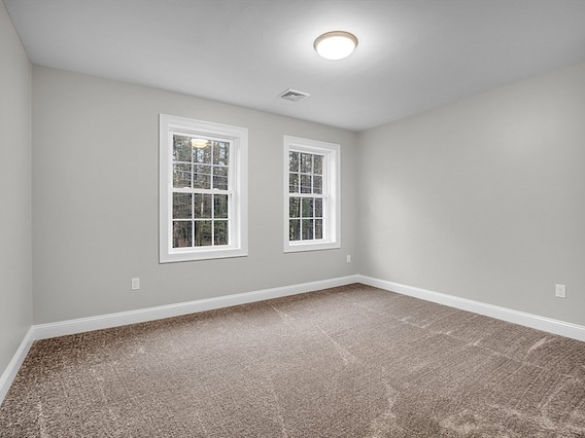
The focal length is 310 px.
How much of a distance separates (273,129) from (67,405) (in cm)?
355

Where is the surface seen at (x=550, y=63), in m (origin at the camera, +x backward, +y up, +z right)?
(-2.75, 1.43, 2.36)

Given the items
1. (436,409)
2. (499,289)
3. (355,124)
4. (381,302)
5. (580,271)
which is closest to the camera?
(436,409)

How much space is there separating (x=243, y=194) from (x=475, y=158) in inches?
112

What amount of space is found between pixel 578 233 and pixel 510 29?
192 cm

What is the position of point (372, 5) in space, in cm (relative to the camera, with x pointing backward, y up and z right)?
(-202, 140, 53)

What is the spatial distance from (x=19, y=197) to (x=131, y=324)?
61.5 inches

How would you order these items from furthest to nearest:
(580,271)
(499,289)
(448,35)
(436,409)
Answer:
(499,289), (580,271), (448,35), (436,409)

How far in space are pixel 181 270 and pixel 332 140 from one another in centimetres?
295

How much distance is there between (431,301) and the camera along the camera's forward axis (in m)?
4.02

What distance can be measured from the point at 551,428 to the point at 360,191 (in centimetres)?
390

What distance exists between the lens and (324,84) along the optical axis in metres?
3.33

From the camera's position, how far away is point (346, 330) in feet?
10.2

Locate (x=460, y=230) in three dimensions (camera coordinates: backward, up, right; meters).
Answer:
(-3.73, -0.15, 2.06)

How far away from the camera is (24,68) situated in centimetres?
271

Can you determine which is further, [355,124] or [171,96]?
[355,124]

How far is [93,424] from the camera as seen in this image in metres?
1.77

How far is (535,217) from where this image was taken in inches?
120

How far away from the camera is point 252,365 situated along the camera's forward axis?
2418mm

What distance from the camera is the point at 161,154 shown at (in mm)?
3527

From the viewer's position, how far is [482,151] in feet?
11.5

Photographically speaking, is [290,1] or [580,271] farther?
[580,271]
